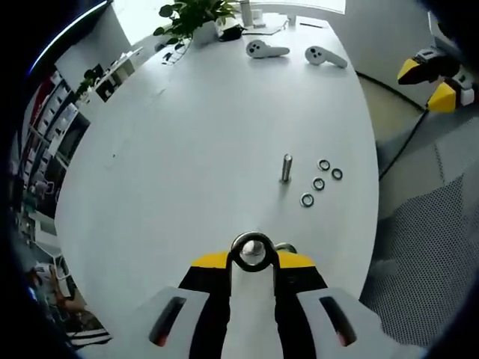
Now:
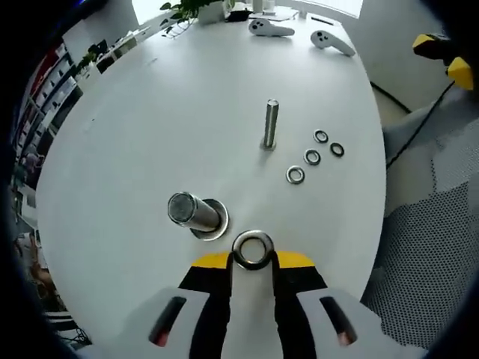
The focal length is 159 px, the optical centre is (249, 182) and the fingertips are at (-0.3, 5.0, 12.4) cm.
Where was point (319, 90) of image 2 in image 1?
[319, 116]
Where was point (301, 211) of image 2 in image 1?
[313, 226]
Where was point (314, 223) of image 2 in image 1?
[323, 234]
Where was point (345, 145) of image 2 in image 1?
[343, 168]
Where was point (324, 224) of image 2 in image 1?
[330, 234]
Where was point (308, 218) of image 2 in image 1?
[318, 231]
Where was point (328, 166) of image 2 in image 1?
[331, 189]
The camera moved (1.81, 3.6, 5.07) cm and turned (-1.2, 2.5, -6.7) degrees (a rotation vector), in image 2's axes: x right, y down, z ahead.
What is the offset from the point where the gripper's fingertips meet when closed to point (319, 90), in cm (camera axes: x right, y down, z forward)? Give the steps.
In image 1: (319, 116)
Lens distortion: too large to triangulate
Estimated depth ≈ 20.6 cm
Right of the camera ≈ 11.3 cm
Down from the camera ≈ -14.8 cm
Offset = (right, down, depth) - fingertips = (11.3, -14.8, 20.6) - (-0.3, 5.0, 12.4) = (11.6, -19.8, 8.2) cm
Between the fingers? no
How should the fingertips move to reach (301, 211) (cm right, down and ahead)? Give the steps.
In image 1: (313, 226)
Lens distortion: too large to triangulate
Estimated depth ≈ 14.3 cm
Right of the camera ≈ 4.9 cm
Down from the camera ≈ 2.7 cm
Offset = (right, down, depth) - fingertips = (4.9, 2.7, 14.3) - (-0.3, 5.0, 12.4) = (5.2, -2.3, 1.9) cm
Between the fingers? no
